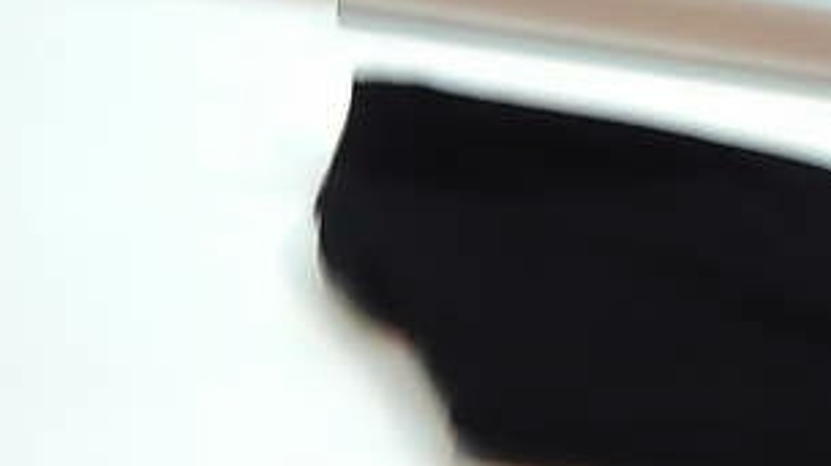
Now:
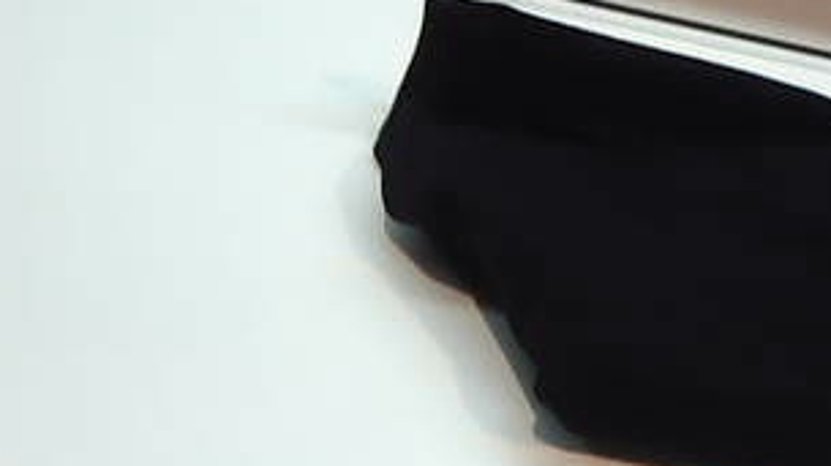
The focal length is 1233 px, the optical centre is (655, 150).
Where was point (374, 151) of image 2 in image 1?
[313, 208]
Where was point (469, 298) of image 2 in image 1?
[399, 342]
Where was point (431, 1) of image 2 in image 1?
[358, 82]
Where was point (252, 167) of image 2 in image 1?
[209, 237]
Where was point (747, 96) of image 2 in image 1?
[645, 138]
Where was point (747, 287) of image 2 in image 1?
[639, 318]
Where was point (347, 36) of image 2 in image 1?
[291, 100]
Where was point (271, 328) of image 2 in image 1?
[230, 385]
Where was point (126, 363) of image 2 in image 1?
[111, 427]
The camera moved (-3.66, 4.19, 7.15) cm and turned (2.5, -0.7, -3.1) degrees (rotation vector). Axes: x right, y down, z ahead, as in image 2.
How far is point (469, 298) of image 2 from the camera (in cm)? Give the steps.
In image 1: (399, 342)
Lens distortion: small
Corrected for the turn = (399, 342) rotated by (-2.5, 0.7, 3.1) degrees = (401, 383)
Disparity in y = 383 − 298 = 85 px
Pixels from centre = 383 − 150 = 233 px
Depth = (focal length × move down − pixels from centre × move ahead) ÷ disparity = (1233 × 4.19 − 233 × 7.15) ÷ 85 = (5166.27 − 1665.95) ÷ 85 = 3500.32 ÷ 85 = 41.2 cm
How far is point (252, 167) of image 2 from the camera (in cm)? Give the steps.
In image 1: (209, 237)
Lens distortion: small
Corrected for the turn = (209, 237) rotated by (-2.5, 0.7, 3.1) degrees = (219, 267)
Disparity in y = 267 − 167 = 100 px
Pixels from centre = 267 − 150 = 117 px
Depth = (focal length × move down − pixels from centre × move ahead) ÷ disparity = (1233 × 4.19 − 117 × 7.15) ÷ 100 = (5166.27 − 836.55) ÷ 100 = 4329.72 ÷ 100 = 43.3 cm
